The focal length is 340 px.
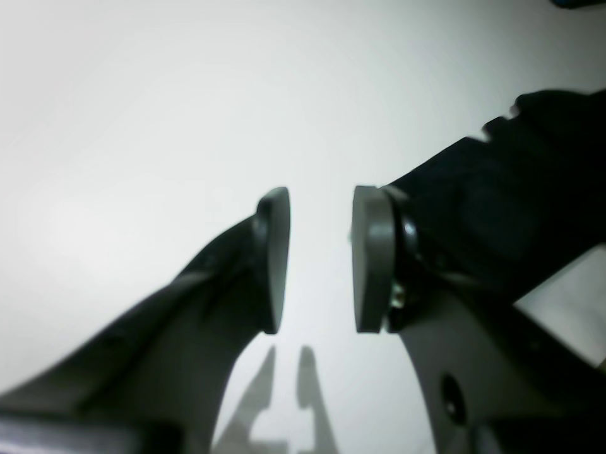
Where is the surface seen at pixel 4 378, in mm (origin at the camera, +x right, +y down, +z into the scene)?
(-244, 124, 298)

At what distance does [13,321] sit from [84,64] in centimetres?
27.4

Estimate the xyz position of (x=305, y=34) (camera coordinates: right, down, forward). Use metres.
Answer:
(0.004, -0.245, 0.440)

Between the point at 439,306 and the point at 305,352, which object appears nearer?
the point at 439,306

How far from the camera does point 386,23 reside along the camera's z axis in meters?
0.46

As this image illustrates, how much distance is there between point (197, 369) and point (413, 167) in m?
0.37

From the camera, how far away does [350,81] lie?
42.3 centimetres

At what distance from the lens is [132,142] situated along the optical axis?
374 mm

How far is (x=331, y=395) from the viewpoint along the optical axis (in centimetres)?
30.8

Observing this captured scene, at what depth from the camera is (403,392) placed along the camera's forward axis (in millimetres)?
308

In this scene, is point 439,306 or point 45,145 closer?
point 439,306

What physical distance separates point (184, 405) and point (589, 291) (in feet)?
1.48

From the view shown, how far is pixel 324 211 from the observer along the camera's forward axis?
1.208ft

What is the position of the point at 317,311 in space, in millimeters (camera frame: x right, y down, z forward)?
(15, 82, 332)

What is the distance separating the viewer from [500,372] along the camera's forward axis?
5.3cm

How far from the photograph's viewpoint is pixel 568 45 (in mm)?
478

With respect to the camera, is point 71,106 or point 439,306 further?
point 71,106

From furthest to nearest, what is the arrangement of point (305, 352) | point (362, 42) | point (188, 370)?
1. point (362, 42)
2. point (305, 352)
3. point (188, 370)

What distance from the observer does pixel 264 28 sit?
43.7 centimetres

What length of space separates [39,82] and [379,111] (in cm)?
37.2

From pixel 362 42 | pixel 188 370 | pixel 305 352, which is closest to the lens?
pixel 188 370

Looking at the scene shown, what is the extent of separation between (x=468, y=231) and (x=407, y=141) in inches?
5.09

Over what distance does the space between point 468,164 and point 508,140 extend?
0.225 feet
